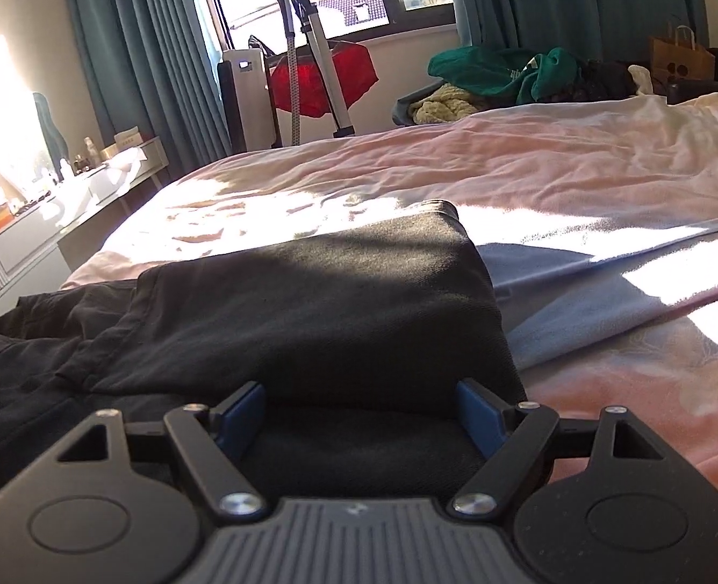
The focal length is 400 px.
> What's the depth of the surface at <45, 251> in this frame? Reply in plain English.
It's roughly 41 inches from the lens.
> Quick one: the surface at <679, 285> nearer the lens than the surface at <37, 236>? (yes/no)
yes
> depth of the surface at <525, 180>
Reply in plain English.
It's roughly 16 inches from the lens.
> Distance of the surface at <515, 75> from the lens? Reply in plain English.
It's about 49 inches away.
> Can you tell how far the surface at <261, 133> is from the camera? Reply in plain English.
It's roughly 47 inches from the lens.
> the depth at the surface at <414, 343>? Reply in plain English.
Roughly 7 inches.
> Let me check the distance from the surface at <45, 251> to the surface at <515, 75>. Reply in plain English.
My estimate is 70 inches.
